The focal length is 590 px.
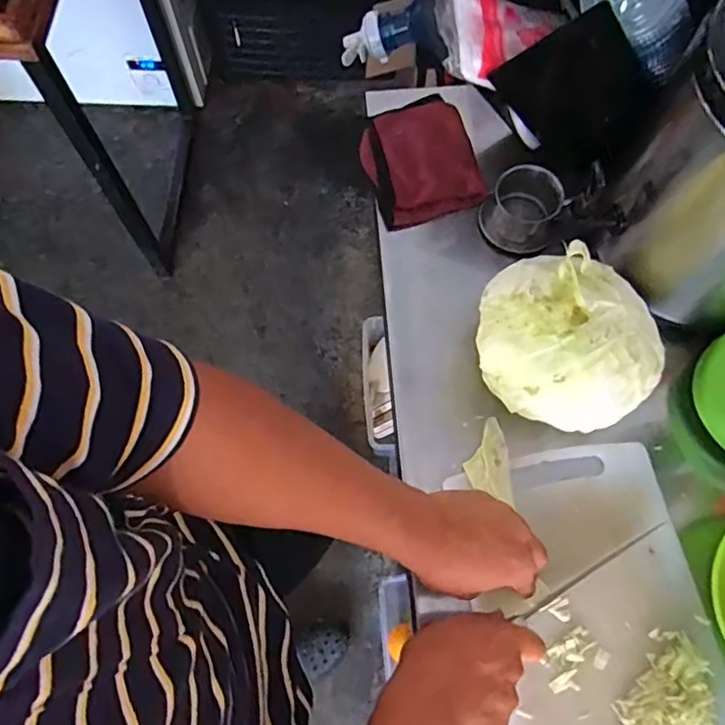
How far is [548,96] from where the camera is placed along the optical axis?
60.8 cm

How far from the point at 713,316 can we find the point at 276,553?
0.601 meters

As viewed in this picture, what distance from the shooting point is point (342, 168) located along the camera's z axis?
165.1 centimetres

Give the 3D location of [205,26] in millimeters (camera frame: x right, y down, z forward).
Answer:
(-421, -905, 1587)

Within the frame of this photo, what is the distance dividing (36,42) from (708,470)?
1052 mm

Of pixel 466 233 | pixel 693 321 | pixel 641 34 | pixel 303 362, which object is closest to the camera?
pixel 641 34

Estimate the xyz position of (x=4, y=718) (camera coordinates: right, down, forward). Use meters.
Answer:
(-0.114, 0.113, 0.188)

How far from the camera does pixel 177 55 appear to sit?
1.559 meters

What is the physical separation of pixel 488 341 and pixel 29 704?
1.415 feet

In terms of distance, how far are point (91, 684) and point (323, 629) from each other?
1056 mm

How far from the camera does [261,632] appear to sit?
508mm

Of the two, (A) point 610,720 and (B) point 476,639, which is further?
(A) point 610,720

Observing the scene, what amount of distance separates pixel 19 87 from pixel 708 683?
1.977 meters

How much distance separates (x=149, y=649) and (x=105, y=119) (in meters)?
1.750

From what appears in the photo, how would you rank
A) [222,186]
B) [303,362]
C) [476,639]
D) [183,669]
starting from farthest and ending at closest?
[222,186] → [303,362] → [476,639] → [183,669]

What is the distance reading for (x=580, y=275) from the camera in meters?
0.538

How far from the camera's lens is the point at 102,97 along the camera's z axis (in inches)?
64.48

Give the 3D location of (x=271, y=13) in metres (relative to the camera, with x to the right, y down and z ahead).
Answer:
(-0.246, -0.939, 1.586)

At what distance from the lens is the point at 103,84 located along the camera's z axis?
62.97 inches

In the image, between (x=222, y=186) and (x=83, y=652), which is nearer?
(x=83, y=652)

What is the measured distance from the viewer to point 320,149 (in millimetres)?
1695

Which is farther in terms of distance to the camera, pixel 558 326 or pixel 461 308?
pixel 461 308

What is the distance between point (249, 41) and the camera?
64.70 inches
